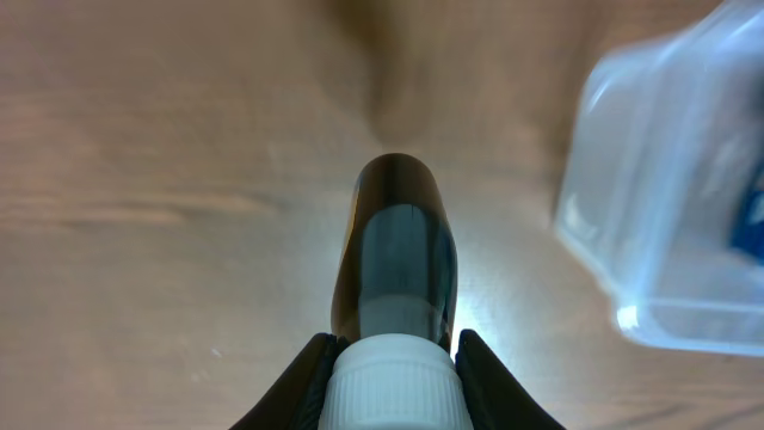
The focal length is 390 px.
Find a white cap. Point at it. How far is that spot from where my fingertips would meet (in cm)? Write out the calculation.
Where the fingertips would meet: at (380, 353), depth ≈ 9.5 cm
White cap: at (394, 389), depth ≈ 6.6 cm
Forward = object depth - fingertip depth = 6.6 - 9.5 = -2.9 cm
Right of the fingertips ≈ 0.3 cm
Down from the fingertips ≈ -0.4 cm
Straight-line distance = √(forward² + right² + down²) = √((-2.9)² + 0.3² + (-0.4)²) = 2.9 cm
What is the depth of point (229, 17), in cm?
22.0
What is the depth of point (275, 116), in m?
0.23
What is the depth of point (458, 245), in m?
0.26
